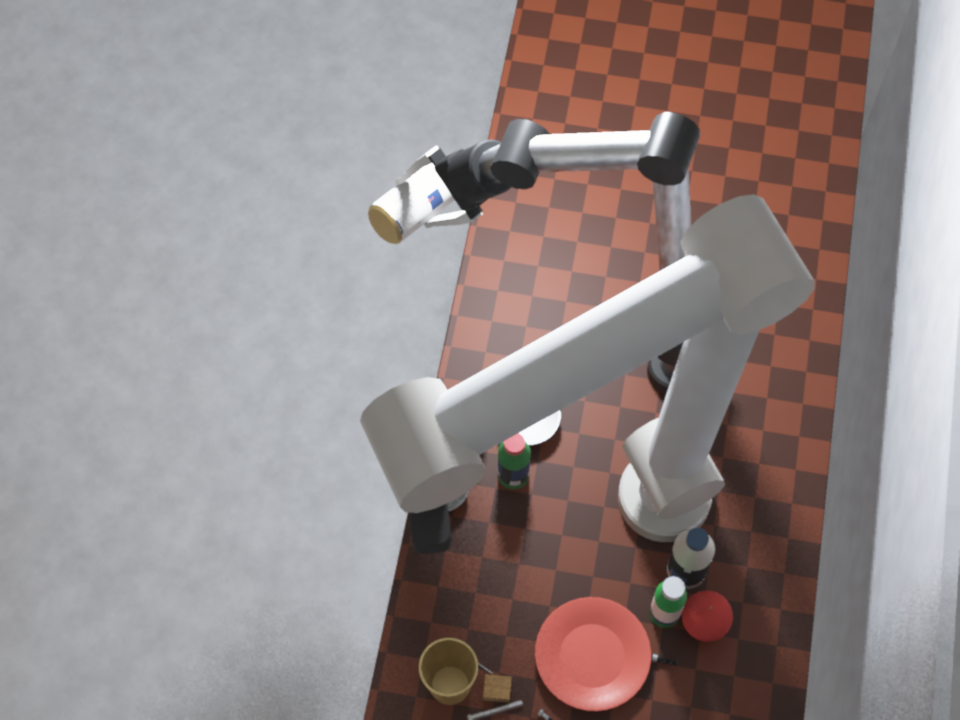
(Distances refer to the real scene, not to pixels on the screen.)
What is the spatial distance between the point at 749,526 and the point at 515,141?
72.3 cm

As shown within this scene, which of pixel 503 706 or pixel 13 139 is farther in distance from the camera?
pixel 13 139

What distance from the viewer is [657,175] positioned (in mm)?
1932

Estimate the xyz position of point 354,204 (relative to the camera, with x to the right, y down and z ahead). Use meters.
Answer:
(-0.279, -0.346, 3.580)

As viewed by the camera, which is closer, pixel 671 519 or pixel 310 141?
pixel 671 519

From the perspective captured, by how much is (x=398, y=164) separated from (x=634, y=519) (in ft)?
4.978

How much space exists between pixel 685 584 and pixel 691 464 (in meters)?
0.234

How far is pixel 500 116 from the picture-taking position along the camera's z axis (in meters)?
2.661

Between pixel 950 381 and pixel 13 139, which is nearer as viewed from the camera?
pixel 950 381

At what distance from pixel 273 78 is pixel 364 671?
1.412 m

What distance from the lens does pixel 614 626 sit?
7.496ft

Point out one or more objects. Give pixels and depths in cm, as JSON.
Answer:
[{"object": "cup", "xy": [448, 670], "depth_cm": 226.3}, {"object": "bottle", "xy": [668, 602], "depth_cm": 220.2}]

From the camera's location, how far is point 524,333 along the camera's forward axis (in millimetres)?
2491

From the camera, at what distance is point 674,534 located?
2316 mm

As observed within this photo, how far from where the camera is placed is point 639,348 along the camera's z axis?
5.656 feet

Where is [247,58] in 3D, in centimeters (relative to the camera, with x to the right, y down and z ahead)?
(-54.1, -70.2, 375.0)

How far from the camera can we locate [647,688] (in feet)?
7.395

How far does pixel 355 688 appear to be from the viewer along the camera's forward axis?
3119mm
